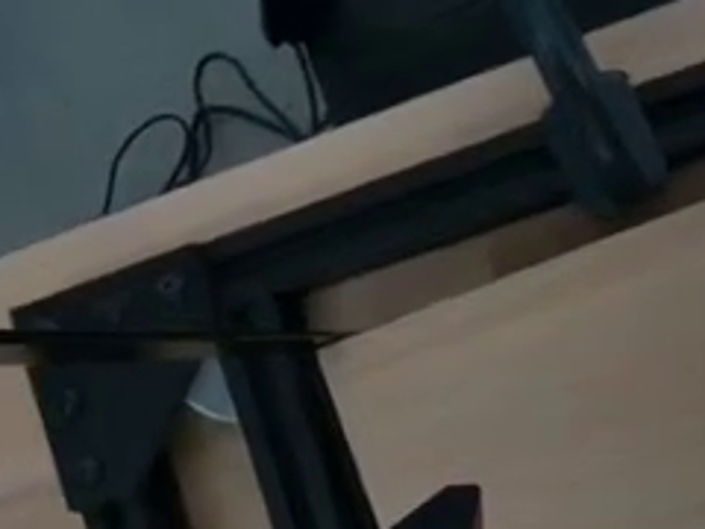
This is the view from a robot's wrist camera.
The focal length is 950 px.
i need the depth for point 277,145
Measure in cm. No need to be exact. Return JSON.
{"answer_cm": 133}
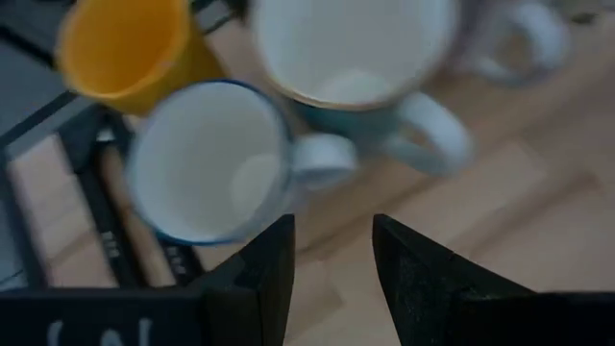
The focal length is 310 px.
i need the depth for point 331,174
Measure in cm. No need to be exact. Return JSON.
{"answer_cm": 16}
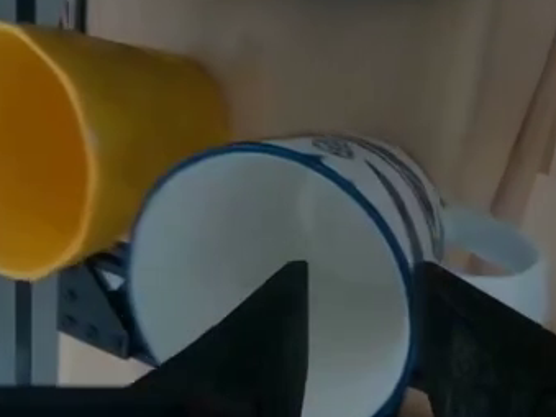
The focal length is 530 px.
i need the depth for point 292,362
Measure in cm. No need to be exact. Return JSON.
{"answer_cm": 8}
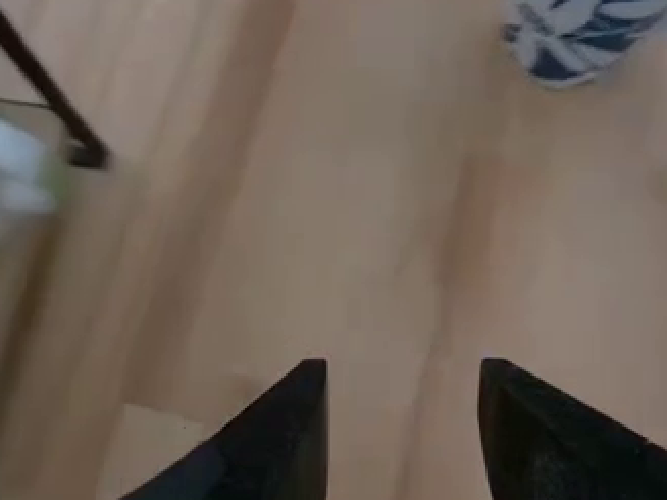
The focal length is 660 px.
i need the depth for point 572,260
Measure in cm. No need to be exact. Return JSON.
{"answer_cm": 33}
